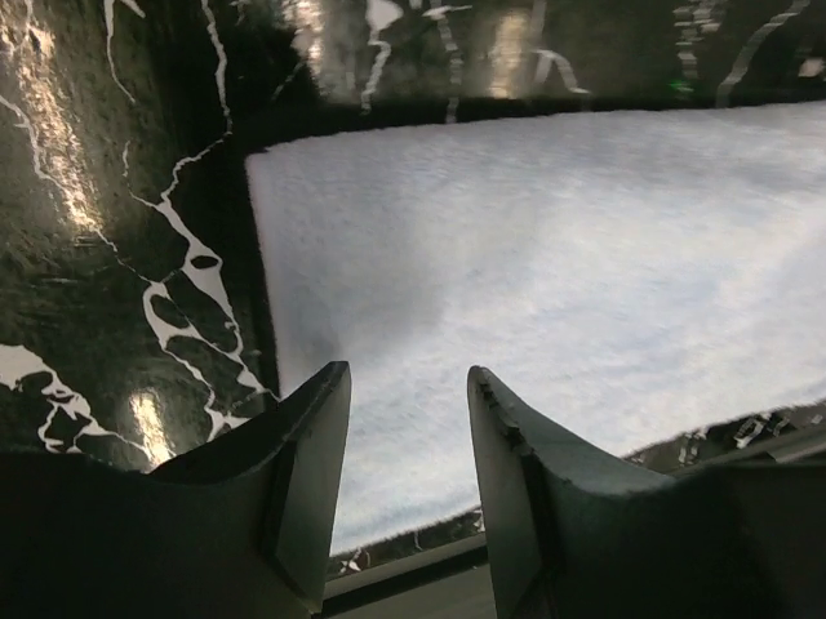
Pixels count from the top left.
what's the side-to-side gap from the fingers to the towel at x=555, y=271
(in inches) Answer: Right: 2.1 in.
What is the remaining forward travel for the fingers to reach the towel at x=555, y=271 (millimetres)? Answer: 48 mm.
